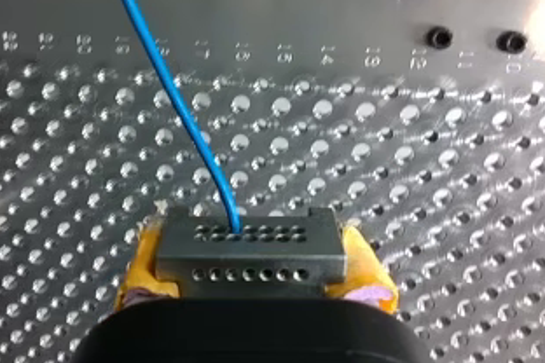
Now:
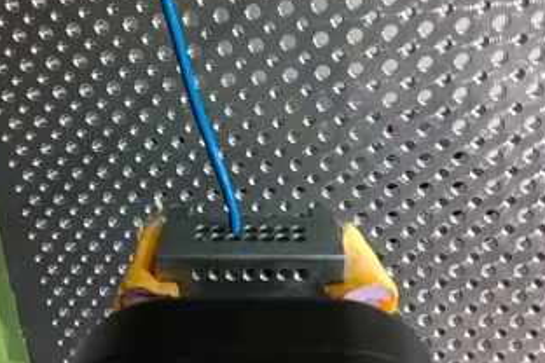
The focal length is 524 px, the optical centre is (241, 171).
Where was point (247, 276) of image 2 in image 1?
moved
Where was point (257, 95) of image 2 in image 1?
out of view
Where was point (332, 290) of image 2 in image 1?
on the gripper
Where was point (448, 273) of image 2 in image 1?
out of view
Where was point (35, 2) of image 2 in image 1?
out of view
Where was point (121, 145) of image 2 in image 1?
out of view
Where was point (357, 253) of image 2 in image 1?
on the gripper
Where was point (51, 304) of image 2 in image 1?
out of view
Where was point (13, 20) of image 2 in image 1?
out of view
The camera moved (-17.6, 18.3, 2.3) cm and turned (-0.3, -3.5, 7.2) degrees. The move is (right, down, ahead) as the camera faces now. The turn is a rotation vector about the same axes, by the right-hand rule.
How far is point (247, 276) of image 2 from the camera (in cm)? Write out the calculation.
Match in image 1: it moved, so can't triangulate
Estimated depth ≈ 11.3 cm
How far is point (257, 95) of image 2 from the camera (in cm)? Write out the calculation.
Match in image 1: out of view, so can't triangulate
Estimated depth ≈ 33.7 cm
